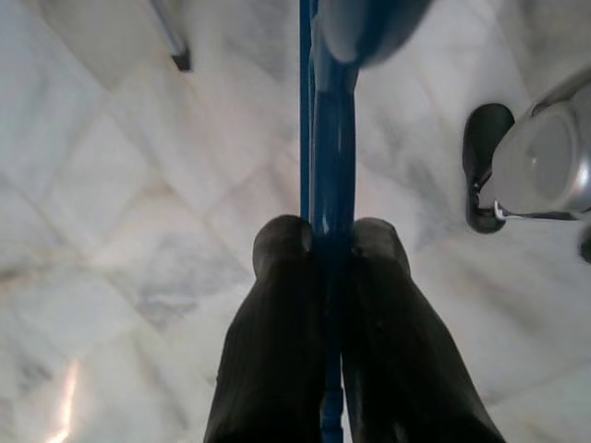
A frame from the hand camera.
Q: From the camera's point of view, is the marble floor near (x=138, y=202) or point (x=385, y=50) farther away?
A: Probably the marble floor near (x=138, y=202).
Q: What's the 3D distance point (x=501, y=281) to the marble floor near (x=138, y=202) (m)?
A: I get 0.633 m.
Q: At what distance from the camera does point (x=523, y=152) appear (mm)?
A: It's roughly 296 mm from the lens.
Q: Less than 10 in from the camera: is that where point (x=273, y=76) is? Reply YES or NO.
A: NO
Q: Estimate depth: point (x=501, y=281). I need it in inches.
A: 23.8 in from the camera.
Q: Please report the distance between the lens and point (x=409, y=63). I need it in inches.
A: Approximately 20.9 in.
